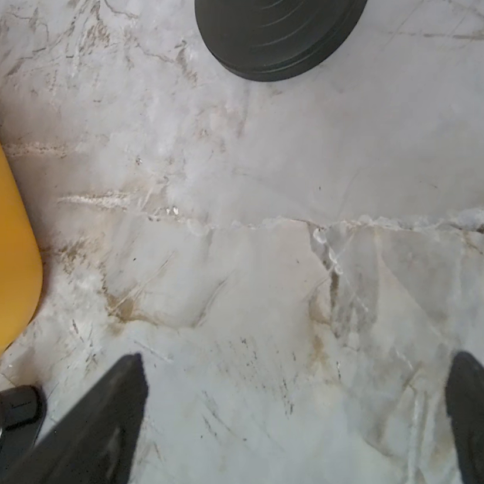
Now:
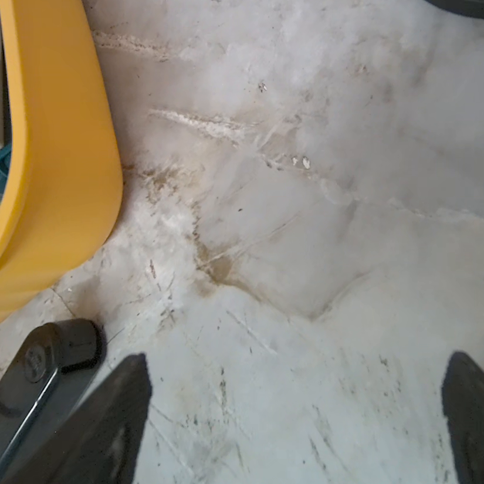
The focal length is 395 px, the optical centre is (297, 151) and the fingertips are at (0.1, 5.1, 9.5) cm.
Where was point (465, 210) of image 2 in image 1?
[279, 216]
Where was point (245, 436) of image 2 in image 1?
[159, 433]
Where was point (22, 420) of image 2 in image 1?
out of view
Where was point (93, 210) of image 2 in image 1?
[16, 290]
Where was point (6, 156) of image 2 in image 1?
out of view
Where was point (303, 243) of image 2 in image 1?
[181, 272]
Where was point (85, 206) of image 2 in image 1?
[8, 288]
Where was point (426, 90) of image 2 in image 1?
[245, 138]
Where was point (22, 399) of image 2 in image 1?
out of view
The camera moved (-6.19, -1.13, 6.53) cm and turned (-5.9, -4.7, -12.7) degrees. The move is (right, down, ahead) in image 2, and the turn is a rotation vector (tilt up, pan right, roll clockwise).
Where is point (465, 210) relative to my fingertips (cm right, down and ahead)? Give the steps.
Match in image 1: (279, 216)
Lens distortion: small
With the camera's turn undone = (279, 216) rotated by (5.9, 4.7, 12.7) degrees = (302, 173)
Shift in x = 302 - 465 = -163 px
Pixels from centre = 302 - 297 = 5 px
Depth = (focal length * move right - pixels from centre * move ahead) / shift = (395 * (-6.19) - 5 * 6.53) / (-163) = (-2445.05 - 32.65) / (-163) = -2477.7 / (-163) = 15.2 cm
Right of the camera ~ 6.5 cm
Down from the camera ~ 2.1 cm
From the fingertips = (right, down, depth) - fingertips = (6.5, 2.1, 15.2) - (0.1, 5.1, 9.5) = (6.4, -3.0, 5.7) cm
Would the fingertips close on that exact spot? no
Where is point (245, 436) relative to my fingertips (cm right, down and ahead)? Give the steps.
Match in image 1: (159, 433)
Lens distortion: small
With the camera's turn undone = (159, 433) rotated by (5.9, 4.7, 12.7) degrees = (152, 339)
Shift in y = 339 - 436 = -97 px
Pixels from centre = 339 - 151 = 188 px
Depth = (focal length * move down - pixels from centre * move ahead) / shift = (395 * (-1.13) - 188 * 6.53) / (-97) = (-446.35 - 1227.64) / (-97) = -1673.99 / (-97) = 17.3 cm
Right of the camera ~ -2.3 cm
Down from the camera ~ 11.7 cm
From the fingertips = (right, down, depth) - fingertips = (-2.3, 11.7, 17.3) - (0.1, 5.1, 9.5) = (-2.4, 6.6, 7.8) cm
Would the fingertips close on that exact spot? no
